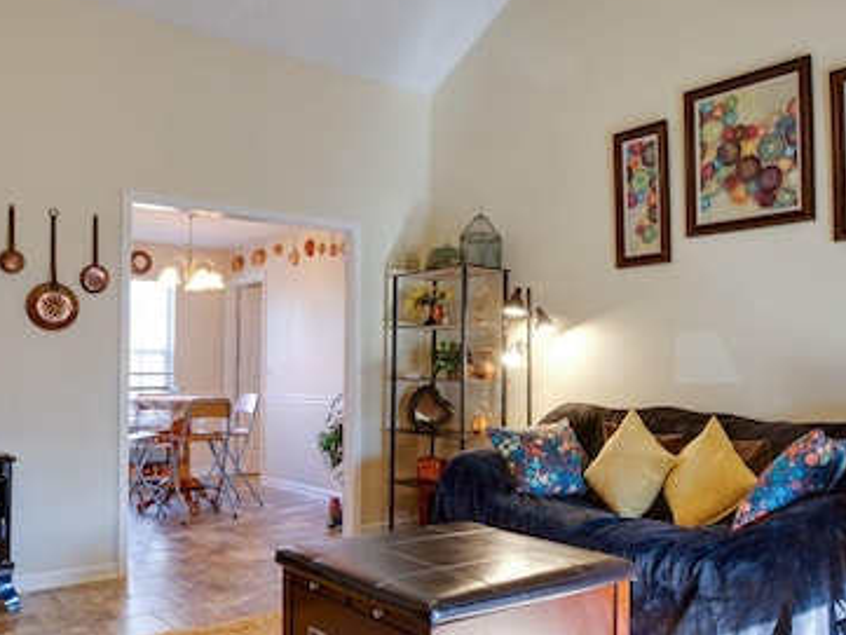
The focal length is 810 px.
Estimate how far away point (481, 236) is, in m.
5.035
